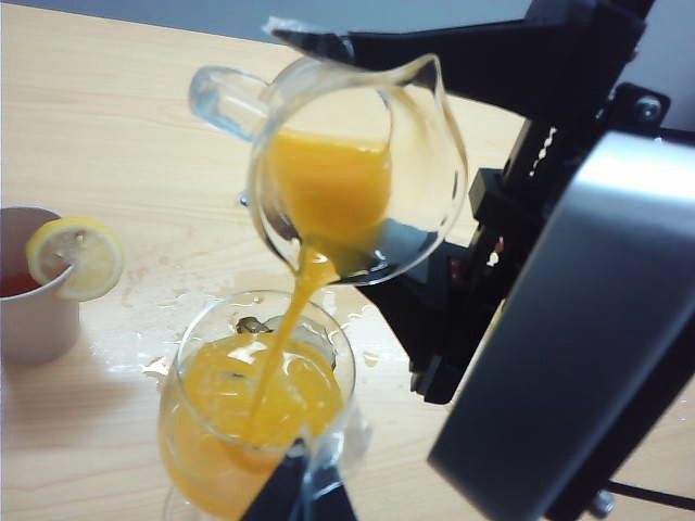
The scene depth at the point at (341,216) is 5.6 inches.
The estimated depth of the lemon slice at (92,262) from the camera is 12.1 inches.
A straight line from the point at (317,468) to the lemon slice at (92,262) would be 10.7 inches long.
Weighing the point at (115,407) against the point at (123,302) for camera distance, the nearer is the point at (115,407).
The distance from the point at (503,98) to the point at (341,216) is 2.1 inches.
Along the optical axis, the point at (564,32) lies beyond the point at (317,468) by 1.2 inches.
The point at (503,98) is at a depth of 5.1 inches.
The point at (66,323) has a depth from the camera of 13.1 inches.
